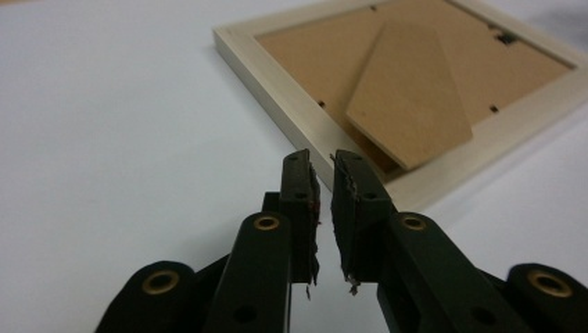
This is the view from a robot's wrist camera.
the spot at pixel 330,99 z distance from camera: 19.7 cm
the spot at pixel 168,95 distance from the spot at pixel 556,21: 38.9 cm
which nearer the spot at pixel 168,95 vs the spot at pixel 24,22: The spot at pixel 168,95
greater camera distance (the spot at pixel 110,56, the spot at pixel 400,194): The spot at pixel 110,56
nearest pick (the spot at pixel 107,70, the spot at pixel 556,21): The spot at pixel 107,70
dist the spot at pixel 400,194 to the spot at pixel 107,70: 22.8 cm
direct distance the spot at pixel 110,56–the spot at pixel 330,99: 18.2 cm
